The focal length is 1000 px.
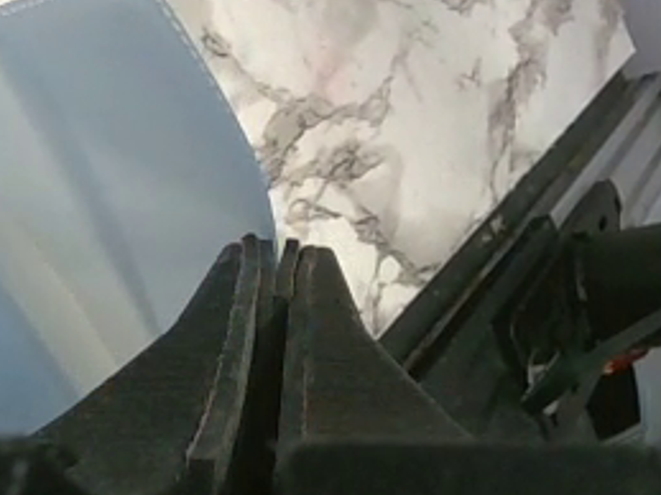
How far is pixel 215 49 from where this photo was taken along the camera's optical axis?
1.078 feet

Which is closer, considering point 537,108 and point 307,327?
point 307,327

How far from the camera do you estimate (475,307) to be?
44.8 cm

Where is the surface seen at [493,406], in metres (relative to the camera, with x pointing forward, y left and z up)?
(0.441, -0.070, -0.068)

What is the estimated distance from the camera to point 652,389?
24.01 inches

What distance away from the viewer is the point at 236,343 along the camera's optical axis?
10.3cm

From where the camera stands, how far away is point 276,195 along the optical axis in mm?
342

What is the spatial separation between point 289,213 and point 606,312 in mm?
217

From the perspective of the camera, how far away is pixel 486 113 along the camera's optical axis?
1.638 feet

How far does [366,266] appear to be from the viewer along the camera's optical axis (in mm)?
381

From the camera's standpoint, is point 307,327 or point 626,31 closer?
point 307,327

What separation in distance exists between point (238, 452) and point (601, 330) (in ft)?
1.466

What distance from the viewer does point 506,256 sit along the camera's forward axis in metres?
0.484

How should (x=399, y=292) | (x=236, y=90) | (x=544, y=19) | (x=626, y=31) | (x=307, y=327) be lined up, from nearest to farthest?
(x=307, y=327), (x=236, y=90), (x=399, y=292), (x=544, y=19), (x=626, y=31)

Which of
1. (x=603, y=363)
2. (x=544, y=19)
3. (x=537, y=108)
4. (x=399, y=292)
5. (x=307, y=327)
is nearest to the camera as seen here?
(x=307, y=327)

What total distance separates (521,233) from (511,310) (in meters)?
0.058

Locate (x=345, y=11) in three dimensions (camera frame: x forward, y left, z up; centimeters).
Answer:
(40.4, -0.6, 9.7)

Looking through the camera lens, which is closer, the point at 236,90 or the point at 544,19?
the point at 236,90

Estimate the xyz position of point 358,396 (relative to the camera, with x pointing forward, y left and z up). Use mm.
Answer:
(89, -2, -13)

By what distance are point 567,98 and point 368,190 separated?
0.833 ft

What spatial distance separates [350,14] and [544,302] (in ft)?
0.573

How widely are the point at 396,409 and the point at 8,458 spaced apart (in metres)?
0.054

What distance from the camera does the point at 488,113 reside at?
1.638ft
